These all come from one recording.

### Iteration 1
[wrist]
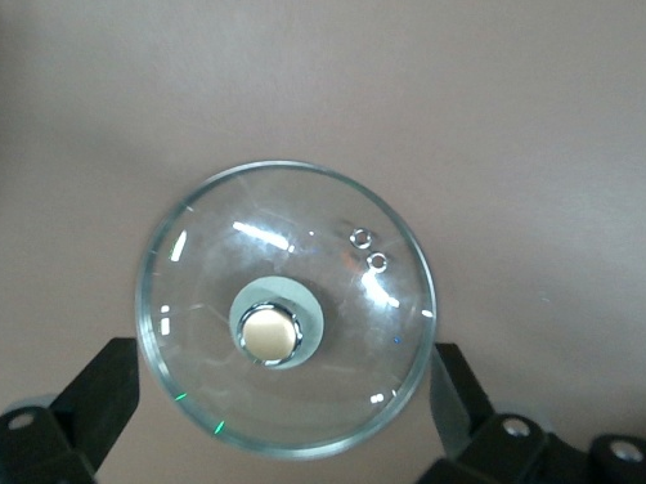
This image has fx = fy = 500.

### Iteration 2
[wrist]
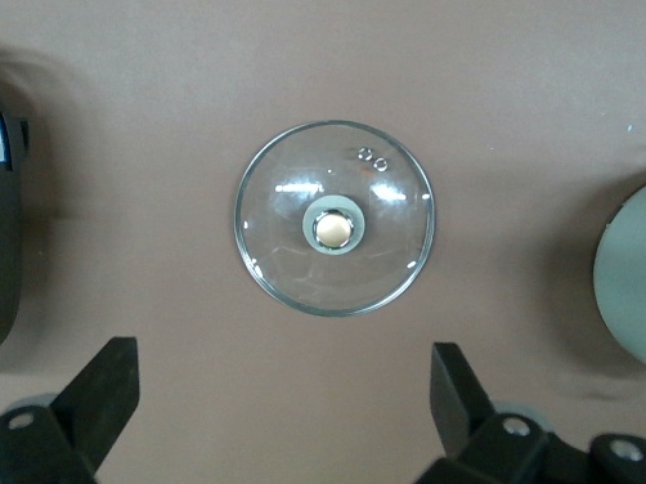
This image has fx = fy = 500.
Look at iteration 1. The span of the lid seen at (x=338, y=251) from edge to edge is 244 millimetres.
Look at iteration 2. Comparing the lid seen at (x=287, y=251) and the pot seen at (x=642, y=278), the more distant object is the lid.
